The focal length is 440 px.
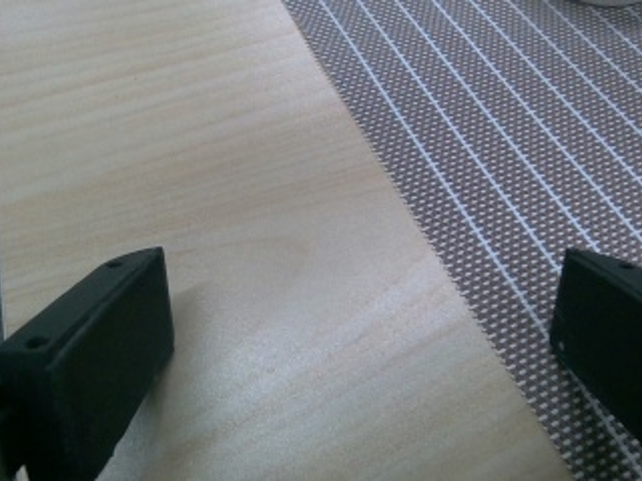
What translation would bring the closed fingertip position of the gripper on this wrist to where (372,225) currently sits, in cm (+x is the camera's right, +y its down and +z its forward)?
(0.5, -1.1, 0.1)

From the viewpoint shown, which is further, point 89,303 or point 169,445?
point 169,445

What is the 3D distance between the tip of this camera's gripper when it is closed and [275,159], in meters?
0.039

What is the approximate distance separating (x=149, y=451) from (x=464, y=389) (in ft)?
0.223

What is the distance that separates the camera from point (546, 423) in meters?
0.092

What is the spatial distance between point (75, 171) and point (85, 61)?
4.6 centimetres

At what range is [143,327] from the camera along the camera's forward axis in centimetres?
7.6

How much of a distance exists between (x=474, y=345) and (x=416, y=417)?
0.022m

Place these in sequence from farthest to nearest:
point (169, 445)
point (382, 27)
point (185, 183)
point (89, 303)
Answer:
point (382, 27), point (185, 183), point (169, 445), point (89, 303)

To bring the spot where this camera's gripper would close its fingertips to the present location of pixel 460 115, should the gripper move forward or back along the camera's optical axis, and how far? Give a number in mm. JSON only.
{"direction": "forward", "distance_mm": 20}

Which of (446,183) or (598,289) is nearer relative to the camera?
(598,289)

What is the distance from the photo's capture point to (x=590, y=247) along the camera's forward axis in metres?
0.112

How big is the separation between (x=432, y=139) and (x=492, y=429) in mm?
79

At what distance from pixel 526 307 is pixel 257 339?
6.4 cm

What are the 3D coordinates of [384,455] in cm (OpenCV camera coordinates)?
(1.3, 4.4, 8.9)

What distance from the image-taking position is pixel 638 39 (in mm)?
152

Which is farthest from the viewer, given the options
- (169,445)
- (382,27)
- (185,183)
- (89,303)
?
(382,27)

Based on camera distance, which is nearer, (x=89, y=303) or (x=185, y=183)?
(x=89, y=303)

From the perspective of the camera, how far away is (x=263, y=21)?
15.3 cm

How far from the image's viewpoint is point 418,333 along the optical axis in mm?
101

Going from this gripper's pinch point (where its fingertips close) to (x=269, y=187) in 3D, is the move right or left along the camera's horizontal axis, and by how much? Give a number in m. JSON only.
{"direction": "left", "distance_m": 0.023}

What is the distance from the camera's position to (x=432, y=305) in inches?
4.11

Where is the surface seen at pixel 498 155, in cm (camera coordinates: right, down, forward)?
(5.1, -2.5, 12.6)

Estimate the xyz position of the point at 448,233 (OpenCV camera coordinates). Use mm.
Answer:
(33, -2, 114)

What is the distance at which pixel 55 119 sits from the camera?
131mm

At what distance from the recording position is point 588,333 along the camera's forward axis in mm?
79

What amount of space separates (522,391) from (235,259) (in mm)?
73
